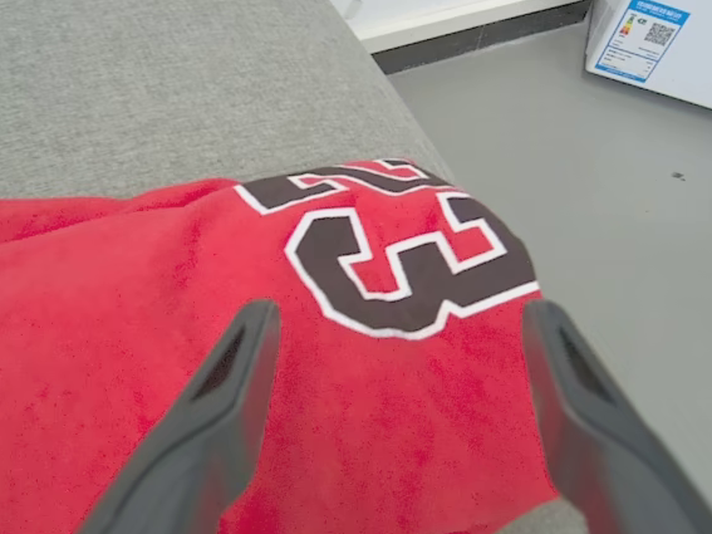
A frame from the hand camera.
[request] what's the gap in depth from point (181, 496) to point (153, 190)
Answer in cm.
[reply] 13.4 centimetres
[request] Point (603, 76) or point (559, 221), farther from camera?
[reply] Point (603, 76)
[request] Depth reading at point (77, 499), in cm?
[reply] 13.1 centimetres
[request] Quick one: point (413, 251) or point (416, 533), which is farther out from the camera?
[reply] Point (413, 251)
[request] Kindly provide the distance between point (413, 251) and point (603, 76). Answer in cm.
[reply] 70.6 centimetres
